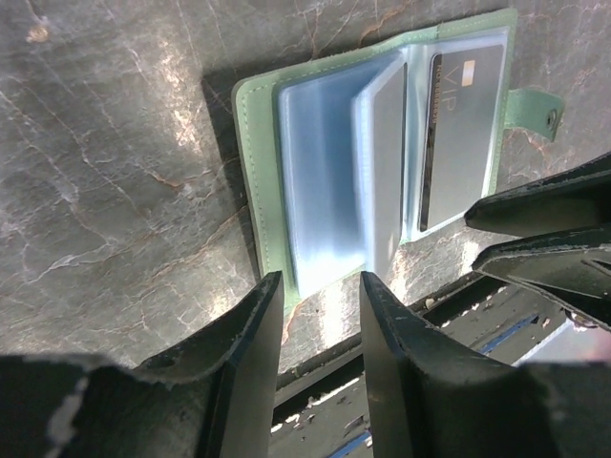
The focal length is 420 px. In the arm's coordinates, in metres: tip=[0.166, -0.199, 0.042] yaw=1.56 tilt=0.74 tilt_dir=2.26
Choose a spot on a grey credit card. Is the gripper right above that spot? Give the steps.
Grey credit card: at (467, 71)
Going straight down, the gripper lands at: (281, 251)
Offset right in the image ≈ 0.095 m
Offset up in the image ≈ 0.067 m
Image right, in the arm's axes = (cos(yaw), sin(yaw)) = (cos(1.56), sin(1.56)) = (0.011, 1.000)
Image up, in the arm's axes = (-sin(yaw), cos(yaw)) = (-1.000, 0.011)
Move = offset right × image right + offset up × image up = 0.095 × (0.011, 1.000) + 0.067 × (-1.000, 0.011) = (-0.066, 0.096) m
Target = tip + move = (0.166, -0.199) + (-0.066, 0.096) = (0.100, -0.103) m
Length of the move = √((-0.066)² + 0.096²) = 0.116 m
Lined up (within 0.02 m)? 0.116 ≥ 0.02, so no
